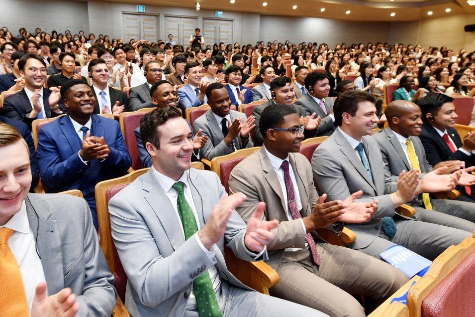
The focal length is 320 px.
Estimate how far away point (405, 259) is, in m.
1.658
